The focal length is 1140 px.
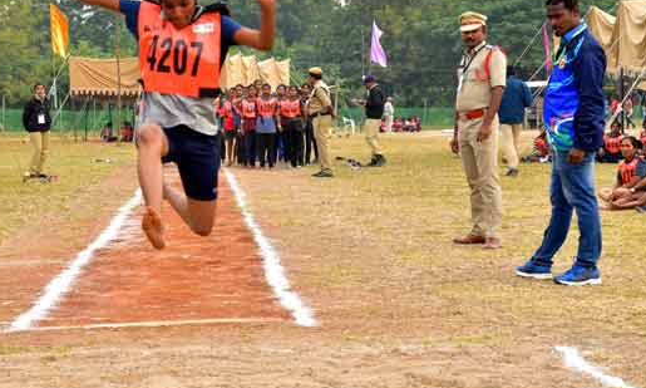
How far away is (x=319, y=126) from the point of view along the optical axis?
25073mm

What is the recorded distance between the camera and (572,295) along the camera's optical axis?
9.14 meters

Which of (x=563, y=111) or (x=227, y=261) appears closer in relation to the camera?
(x=563, y=111)

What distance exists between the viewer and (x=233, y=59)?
47043 millimetres

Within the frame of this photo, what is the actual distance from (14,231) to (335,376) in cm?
936

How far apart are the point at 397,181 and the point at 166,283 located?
1365cm

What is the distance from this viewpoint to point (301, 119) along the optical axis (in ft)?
94.7

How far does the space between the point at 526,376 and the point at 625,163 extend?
464 inches

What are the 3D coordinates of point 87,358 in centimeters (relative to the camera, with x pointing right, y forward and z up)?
(-138, 665, -96)

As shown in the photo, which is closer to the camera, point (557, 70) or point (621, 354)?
point (621, 354)

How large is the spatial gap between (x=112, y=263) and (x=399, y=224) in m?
4.86

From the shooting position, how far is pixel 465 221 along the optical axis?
1508cm

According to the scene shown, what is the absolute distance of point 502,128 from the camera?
23.4 metres

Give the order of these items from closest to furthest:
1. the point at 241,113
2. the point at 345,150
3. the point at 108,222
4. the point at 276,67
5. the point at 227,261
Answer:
the point at 227,261 < the point at 108,222 < the point at 241,113 < the point at 345,150 < the point at 276,67

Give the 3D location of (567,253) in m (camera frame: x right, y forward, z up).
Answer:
(2.49, 11.79, -0.60)

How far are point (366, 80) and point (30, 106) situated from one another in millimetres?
7895

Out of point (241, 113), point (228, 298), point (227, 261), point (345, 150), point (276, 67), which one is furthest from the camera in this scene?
point (276, 67)

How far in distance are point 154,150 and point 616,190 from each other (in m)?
11.7

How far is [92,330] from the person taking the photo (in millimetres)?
7686

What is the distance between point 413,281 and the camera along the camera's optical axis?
1000cm

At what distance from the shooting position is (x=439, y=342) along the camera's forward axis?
23.6 feet

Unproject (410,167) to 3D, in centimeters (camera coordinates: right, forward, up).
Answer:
(216, 2825, 65)

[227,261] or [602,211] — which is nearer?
[227,261]
